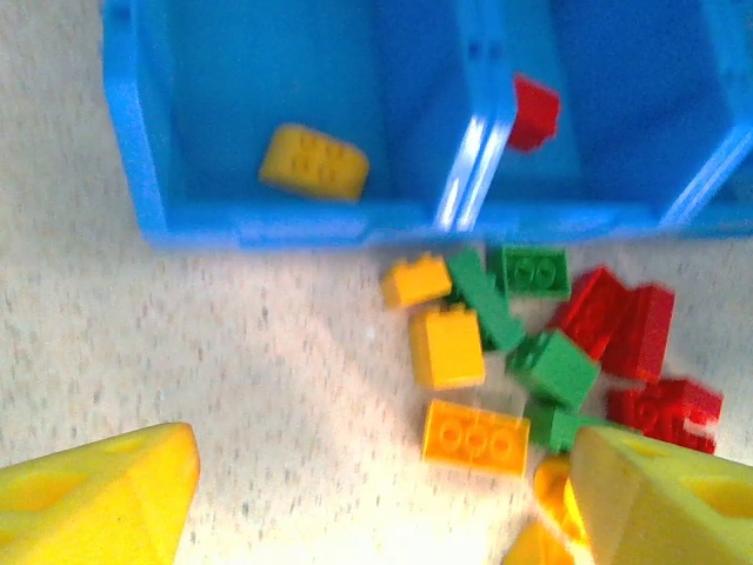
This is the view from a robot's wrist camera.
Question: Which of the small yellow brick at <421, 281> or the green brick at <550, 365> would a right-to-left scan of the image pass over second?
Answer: the small yellow brick

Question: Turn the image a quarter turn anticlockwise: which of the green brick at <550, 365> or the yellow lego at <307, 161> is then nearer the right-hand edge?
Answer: the green brick

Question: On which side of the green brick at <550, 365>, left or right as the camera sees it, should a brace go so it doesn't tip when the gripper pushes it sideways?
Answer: right

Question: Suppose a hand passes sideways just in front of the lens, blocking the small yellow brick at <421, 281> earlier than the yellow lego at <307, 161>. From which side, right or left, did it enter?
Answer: right

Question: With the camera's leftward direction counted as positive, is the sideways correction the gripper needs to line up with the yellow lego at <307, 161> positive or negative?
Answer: positive

